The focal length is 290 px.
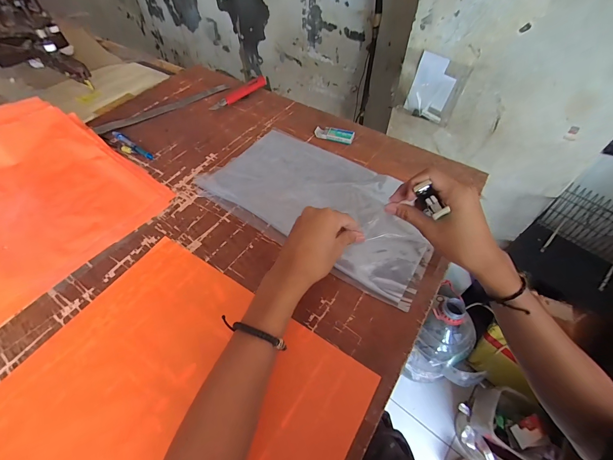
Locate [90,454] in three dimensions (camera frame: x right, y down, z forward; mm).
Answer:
(-213, 222, 289)

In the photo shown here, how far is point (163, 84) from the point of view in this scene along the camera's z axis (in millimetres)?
738

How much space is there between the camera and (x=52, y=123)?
1.937 feet

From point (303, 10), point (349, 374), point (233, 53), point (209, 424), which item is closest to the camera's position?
point (209, 424)

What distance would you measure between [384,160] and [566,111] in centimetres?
37.6

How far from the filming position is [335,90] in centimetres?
109.3

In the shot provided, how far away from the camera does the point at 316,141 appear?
1.947 feet

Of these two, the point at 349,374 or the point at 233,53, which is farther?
the point at 233,53

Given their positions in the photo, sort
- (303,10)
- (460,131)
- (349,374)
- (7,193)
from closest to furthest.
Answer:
(349,374)
(7,193)
(460,131)
(303,10)

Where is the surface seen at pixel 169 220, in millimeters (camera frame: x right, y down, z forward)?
(-222, -15, 475)

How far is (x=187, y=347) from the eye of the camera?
35.2cm

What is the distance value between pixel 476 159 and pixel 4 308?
95.3 centimetres

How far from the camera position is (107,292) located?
40.3 cm

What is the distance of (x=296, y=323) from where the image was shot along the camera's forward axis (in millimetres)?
373

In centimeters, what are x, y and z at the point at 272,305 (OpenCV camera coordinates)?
(-3.4, 7.5, 29.1)

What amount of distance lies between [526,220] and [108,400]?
90.1cm

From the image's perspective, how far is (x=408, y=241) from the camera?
0.446m

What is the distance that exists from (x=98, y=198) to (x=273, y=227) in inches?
12.20

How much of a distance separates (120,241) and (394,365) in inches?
16.88

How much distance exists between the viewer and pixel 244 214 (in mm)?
479

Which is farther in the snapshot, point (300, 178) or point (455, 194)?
point (300, 178)

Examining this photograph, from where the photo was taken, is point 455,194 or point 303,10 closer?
point 455,194

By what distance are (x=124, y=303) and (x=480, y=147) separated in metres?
0.798
